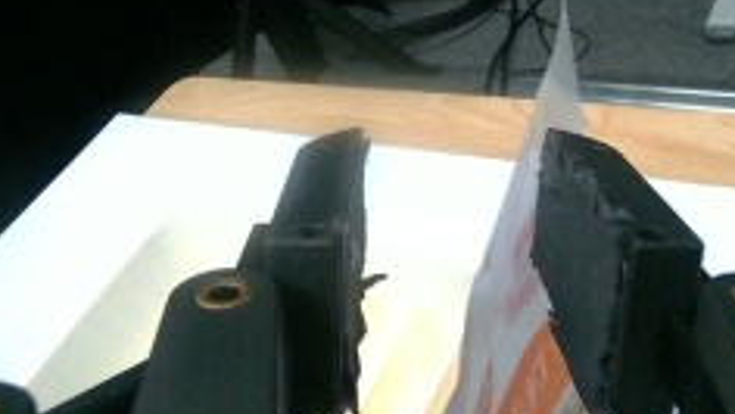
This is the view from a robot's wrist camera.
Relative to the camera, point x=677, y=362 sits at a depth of 73 mm.
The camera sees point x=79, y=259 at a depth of 528 mm.
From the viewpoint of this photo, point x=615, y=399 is 80 mm away.
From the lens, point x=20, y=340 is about 489 mm away.
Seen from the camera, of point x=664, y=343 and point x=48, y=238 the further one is point x=48, y=238.
